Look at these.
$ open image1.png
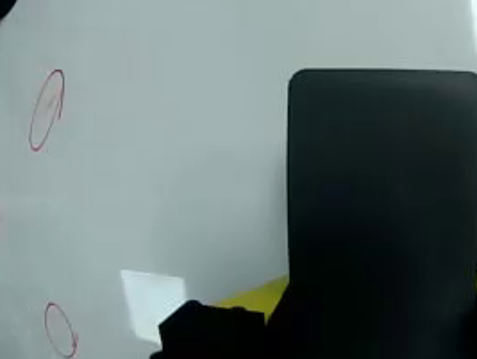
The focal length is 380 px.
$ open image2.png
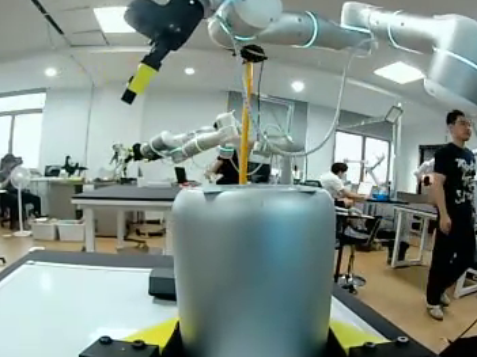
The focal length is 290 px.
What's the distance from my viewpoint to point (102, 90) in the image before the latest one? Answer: ~8.1 inches
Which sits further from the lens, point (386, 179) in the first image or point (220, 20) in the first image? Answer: point (220, 20) in the first image
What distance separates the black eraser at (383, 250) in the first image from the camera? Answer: ~3.4 inches
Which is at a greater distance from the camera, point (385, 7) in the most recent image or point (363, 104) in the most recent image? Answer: point (363, 104) in the most recent image
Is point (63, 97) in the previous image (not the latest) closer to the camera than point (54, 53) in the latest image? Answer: yep
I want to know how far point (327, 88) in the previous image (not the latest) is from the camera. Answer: ~3.4 inches
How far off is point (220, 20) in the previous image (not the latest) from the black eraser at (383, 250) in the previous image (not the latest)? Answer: ~5.3 inches
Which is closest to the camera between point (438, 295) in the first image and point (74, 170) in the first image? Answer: point (438, 295) in the first image
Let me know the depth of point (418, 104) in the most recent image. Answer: ~180.8 inches
